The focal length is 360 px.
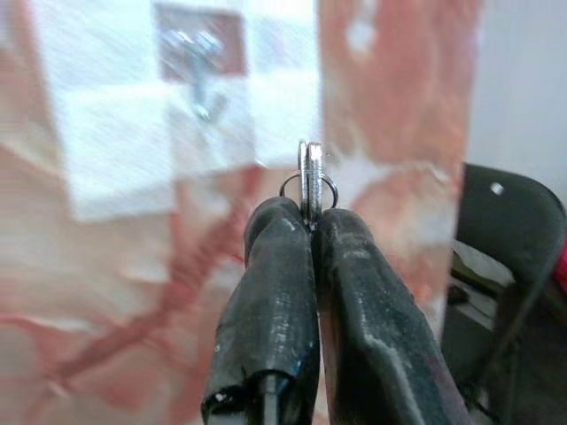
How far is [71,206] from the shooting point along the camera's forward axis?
117 mm

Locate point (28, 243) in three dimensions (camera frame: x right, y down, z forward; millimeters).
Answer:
(-80, 12, 113)

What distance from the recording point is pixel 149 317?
14.2 cm

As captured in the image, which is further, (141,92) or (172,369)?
(172,369)

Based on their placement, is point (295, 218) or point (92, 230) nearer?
point (295, 218)

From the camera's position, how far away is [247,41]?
0.13 meters

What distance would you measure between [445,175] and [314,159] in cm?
14.0

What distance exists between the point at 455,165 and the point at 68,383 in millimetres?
234

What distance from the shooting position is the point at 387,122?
0.598 feet

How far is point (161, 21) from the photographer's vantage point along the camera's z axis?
0.379ft

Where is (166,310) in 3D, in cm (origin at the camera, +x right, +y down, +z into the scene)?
(-4.5, 4.2, 14.5)

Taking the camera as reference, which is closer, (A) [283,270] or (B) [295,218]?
(A) [283,270]

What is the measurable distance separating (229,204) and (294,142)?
0.129 ft

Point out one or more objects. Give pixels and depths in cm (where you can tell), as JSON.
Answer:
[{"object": "key ring", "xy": [309, 181]}, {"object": "empty hook", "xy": [201, 84], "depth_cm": 12.7}]

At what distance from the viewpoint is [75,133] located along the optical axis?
11.2cm

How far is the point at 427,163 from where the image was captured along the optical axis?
0.21 metres

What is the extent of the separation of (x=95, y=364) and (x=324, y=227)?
0.11 metres

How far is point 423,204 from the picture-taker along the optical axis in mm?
216
